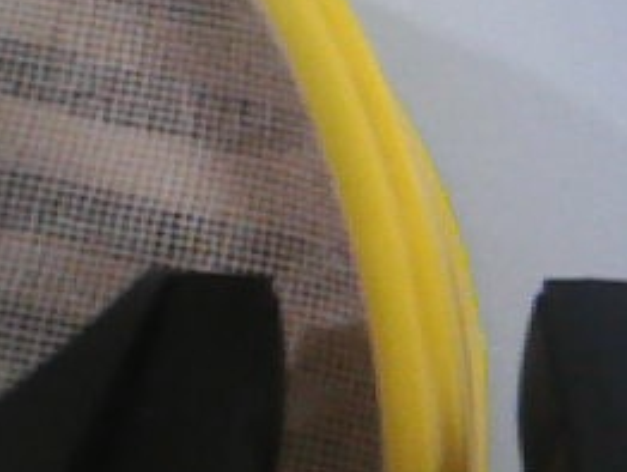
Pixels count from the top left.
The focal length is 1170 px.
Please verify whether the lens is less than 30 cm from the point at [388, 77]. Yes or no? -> Yes
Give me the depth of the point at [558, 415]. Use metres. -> Approximately 0.095 m.
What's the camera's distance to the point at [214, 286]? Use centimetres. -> 11.3 cm from the camera.
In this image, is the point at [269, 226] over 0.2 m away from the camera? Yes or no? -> No
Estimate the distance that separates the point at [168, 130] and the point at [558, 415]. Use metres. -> Close to 0.067 m.
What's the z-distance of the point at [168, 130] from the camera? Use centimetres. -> Close to 14.4 cm.
